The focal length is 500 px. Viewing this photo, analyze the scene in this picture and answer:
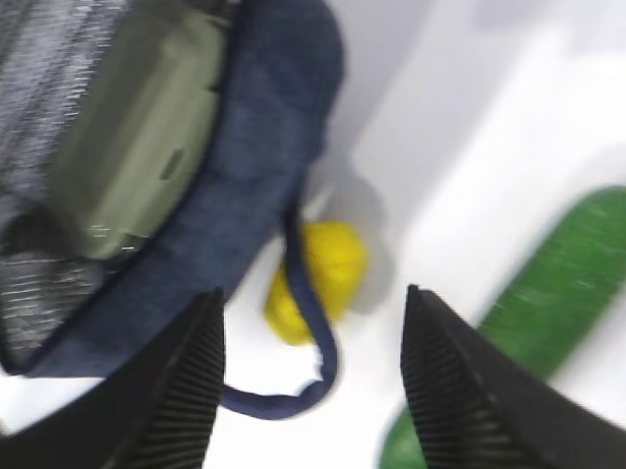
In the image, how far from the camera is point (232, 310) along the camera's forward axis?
13.71 inches

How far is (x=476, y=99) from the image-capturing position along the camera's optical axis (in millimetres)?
247

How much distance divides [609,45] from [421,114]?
0.089 m

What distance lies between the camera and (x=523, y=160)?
0.230 m

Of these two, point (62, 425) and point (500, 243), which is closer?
point (62, 425)

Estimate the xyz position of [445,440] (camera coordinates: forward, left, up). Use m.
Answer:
(0.092, -0.024, -0.037)

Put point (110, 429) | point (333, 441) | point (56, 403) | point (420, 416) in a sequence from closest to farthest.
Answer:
1. point (110, 429)
2. point (420, 416)
3. point (333, 441)
4. point (56, 403)

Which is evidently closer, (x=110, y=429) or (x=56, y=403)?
(x=110, y=429)

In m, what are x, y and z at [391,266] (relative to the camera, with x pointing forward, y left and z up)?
(0.269, -0.042, -0.017)

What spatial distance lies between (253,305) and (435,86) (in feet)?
0.586

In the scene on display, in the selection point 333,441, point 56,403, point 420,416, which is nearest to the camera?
point 420,416

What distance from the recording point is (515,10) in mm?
239

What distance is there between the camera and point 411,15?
0.910ft

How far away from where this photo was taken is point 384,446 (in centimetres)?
24.9

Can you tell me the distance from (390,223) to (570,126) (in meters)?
0.098

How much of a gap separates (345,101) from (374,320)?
0.434 feet

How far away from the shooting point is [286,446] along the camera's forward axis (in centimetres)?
30.6

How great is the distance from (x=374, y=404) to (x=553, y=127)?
163mm

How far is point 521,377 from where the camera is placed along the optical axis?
0.081m

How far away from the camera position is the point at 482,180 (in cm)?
24.1

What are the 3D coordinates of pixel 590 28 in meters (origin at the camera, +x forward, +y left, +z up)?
(0.216, -0.121, 0.089)

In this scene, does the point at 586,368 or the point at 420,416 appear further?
the point at 586,368

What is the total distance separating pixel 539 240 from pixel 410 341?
13.6cm
